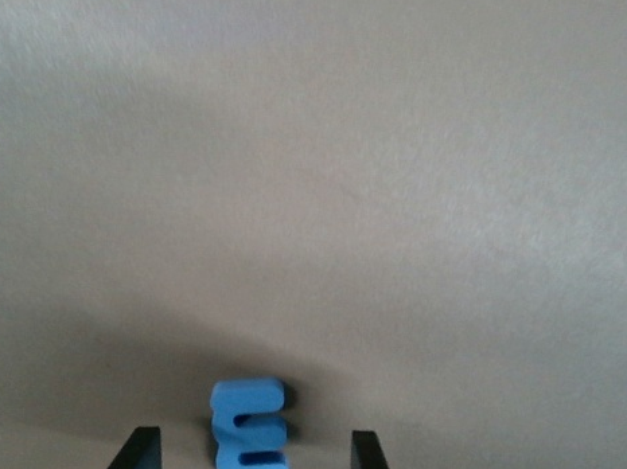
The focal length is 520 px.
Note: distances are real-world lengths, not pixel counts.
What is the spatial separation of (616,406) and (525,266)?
0.064 metres

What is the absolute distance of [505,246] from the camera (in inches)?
6.84

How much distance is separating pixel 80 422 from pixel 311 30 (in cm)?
14.7

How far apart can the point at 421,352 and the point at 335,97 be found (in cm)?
8.8

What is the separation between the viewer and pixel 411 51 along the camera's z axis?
6.42 inches

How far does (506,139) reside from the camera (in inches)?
6.66

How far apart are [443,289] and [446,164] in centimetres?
4.1

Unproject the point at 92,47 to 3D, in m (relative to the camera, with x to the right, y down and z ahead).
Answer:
(-0.065, -0.055, 0.154)

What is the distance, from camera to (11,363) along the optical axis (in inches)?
6.41

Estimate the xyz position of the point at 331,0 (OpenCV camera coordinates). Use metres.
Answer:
(0.005, -0.069, 0.159)

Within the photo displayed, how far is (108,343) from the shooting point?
0.165 m

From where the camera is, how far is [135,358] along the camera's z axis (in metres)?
0.167

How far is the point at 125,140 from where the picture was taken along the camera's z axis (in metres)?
0.158

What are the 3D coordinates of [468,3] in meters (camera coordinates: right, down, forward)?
(0.046, -0.069, 0.163)

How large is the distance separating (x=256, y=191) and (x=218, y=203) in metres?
0.012

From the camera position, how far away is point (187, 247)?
0.538ft

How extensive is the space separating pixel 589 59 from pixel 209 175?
0.403 ft

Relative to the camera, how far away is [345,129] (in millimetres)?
164
